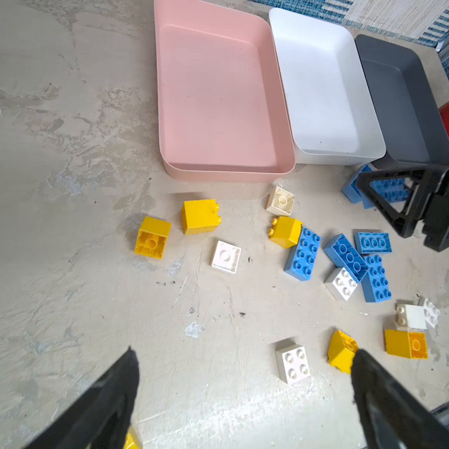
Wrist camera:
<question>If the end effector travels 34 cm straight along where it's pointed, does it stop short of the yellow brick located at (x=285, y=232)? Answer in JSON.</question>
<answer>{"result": false}</answer>
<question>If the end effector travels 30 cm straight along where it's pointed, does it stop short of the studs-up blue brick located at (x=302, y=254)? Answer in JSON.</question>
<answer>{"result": false}</answer>
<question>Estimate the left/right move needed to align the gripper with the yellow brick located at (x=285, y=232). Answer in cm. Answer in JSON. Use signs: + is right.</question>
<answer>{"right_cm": 5.8}</answer>
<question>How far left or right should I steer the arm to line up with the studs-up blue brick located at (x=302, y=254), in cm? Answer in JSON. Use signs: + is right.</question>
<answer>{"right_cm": 8.2}</answer>
